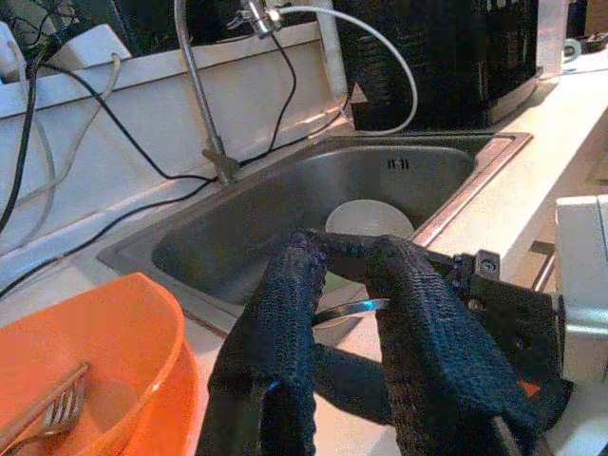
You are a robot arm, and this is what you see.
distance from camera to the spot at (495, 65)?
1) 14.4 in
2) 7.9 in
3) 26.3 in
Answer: 3) 26.3 in
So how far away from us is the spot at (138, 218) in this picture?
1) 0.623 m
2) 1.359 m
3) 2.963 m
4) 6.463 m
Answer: 1) 0.623 m
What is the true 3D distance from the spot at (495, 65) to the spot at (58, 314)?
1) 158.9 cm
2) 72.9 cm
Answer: 2) 72.9 cm
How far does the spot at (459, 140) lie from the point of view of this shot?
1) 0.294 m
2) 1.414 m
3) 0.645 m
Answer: 3) 0.645 m
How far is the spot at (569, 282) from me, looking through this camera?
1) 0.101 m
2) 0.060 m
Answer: 1) 0.101 m
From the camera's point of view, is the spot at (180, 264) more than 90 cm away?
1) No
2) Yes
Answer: 1) No
